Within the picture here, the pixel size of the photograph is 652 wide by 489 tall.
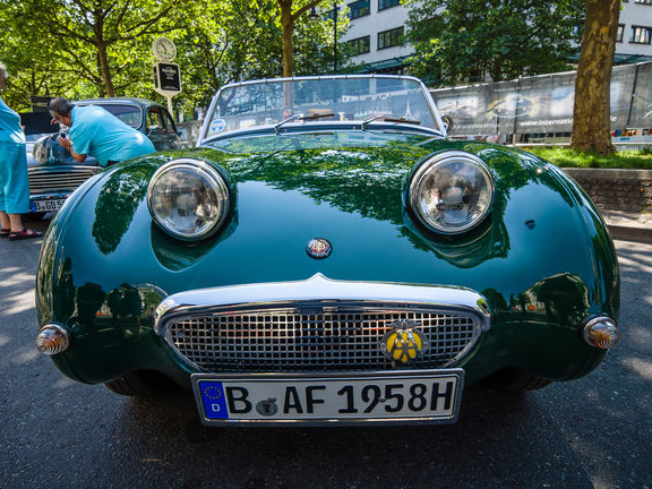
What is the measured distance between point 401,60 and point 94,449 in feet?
104

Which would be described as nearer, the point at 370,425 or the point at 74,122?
the point at 370,425

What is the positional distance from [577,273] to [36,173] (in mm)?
5579

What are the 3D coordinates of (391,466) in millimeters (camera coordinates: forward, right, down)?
(1382, 210, 719)

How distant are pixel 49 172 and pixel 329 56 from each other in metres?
22.1

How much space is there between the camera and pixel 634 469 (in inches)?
53.9

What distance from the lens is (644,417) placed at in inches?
64.8

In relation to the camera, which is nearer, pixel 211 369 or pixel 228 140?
pixel 211 369

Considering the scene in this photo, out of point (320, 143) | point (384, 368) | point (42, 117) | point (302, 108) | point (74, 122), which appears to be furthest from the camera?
point (42, 117)

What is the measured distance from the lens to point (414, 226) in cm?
131

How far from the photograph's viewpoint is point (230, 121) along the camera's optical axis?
2553 mm

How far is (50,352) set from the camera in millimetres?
1201

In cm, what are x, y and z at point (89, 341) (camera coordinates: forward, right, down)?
(121, -68, 28)

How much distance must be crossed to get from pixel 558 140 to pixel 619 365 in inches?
414

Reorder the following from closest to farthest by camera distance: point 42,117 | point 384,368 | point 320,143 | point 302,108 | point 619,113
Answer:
point 384,368 → point 320,143 → point 302,108 → point 42,117 → point 619,113

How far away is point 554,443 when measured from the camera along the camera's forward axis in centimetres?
150

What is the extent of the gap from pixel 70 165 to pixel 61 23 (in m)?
10.5

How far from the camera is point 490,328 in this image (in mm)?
1194

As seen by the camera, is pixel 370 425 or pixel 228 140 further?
pixel 228 140

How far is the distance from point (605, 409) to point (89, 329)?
1.89 m

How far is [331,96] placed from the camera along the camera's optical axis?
263 centimetres

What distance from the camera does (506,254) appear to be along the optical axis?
1.24m

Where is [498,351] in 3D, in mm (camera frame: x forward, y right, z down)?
(1232, 494, 307)
